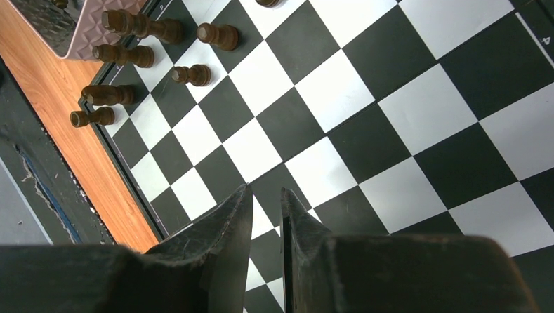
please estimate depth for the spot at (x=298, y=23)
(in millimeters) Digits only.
179
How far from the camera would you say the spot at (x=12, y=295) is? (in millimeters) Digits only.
30
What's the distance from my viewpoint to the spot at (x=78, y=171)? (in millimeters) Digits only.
354
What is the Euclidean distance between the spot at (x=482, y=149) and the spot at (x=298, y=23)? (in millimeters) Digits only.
122
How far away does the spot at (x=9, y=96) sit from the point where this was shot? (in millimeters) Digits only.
383
